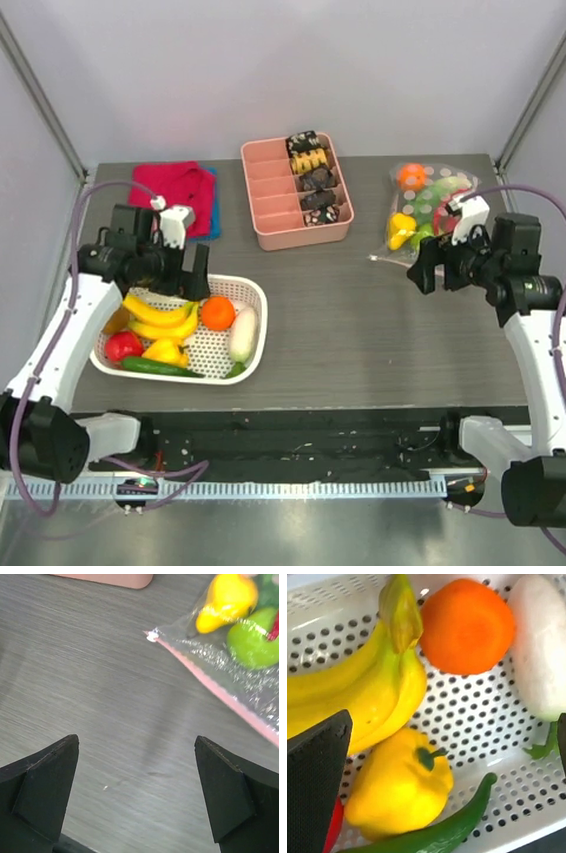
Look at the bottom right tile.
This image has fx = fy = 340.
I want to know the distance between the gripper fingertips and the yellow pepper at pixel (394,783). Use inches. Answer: The fingertips are 5.2 in from the yellow pepper at pixel (394,783).
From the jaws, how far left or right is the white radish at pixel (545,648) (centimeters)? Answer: 6.8 cm right.
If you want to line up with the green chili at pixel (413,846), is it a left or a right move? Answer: Left!
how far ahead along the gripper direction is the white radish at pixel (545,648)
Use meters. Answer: That'd be 0.107 m.
